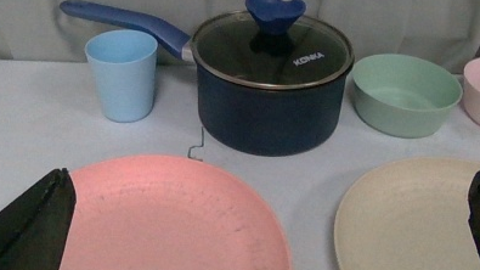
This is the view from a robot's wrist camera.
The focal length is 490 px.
- end effector line-up move for the pink plate located at (170, 260): left: 4.6 centimeters and down: 25.1 centimeters
- gripper advance to level with the pink plate located at (170, 260): 17.9 centimeters
